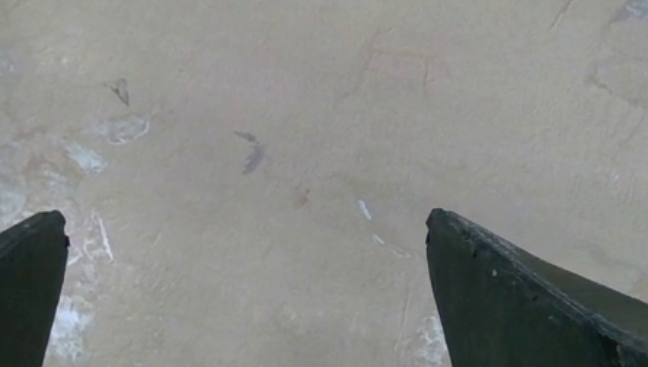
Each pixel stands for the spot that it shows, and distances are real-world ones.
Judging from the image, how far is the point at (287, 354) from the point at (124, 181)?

approximately 10.4 cm

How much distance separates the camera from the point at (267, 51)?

approximately 29.5 cm

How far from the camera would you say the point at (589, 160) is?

approximately 28.3 cm

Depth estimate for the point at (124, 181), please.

approximately 27.8 cm

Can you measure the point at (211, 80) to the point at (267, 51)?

approximately 3.0 cm

